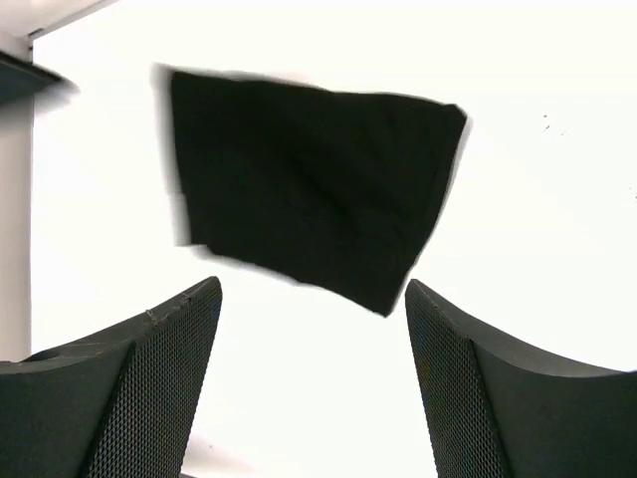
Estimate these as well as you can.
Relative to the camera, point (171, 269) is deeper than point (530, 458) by 18.8 inches.
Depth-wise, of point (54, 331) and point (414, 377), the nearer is point (414, 377).
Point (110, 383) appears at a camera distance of 3.0 inches.
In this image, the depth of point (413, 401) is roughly 15.5 inches.
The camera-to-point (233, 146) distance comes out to 19.3 inches.
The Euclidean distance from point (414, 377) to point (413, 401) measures 1.0 inches.
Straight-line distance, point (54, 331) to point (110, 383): 28.7 inches.
